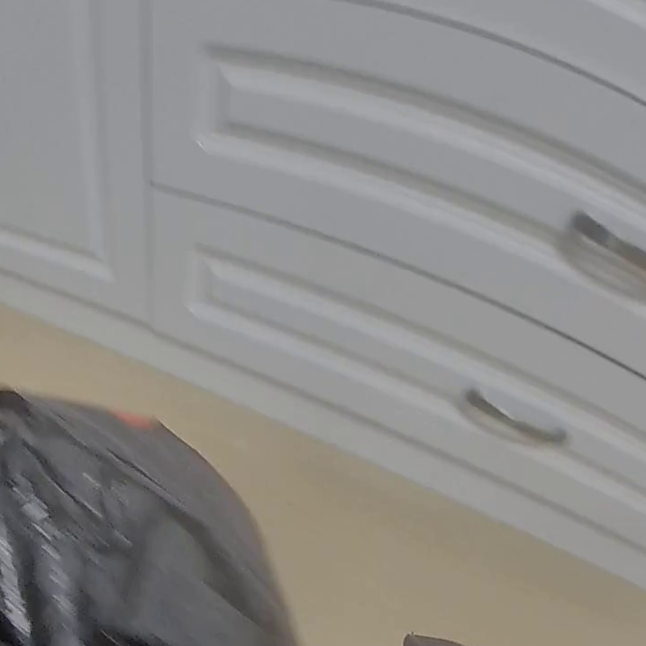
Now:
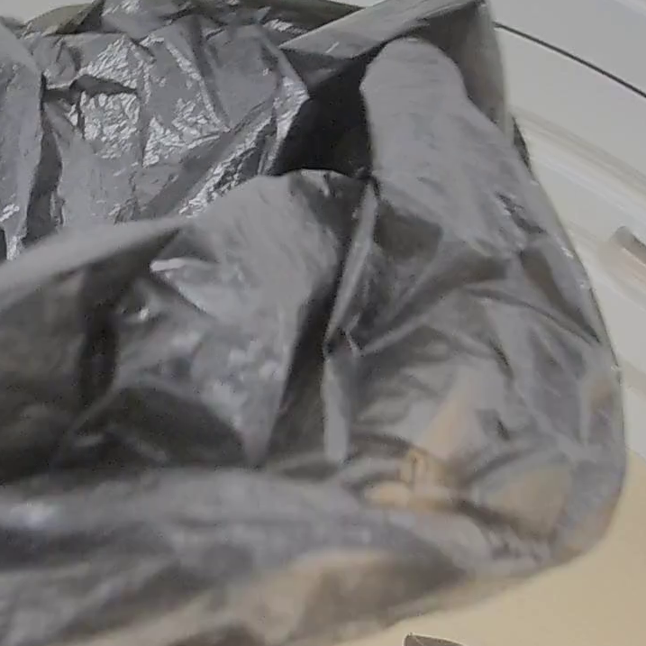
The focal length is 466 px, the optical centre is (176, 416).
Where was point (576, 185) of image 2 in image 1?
[433, 361]
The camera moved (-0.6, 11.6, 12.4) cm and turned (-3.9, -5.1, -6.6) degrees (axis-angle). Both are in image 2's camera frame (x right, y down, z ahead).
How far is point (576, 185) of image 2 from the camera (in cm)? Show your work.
Same point in image 1: (433, 361)
Lens distortion: too large to triangulate
Depth by eye ≈ 24.5 cm
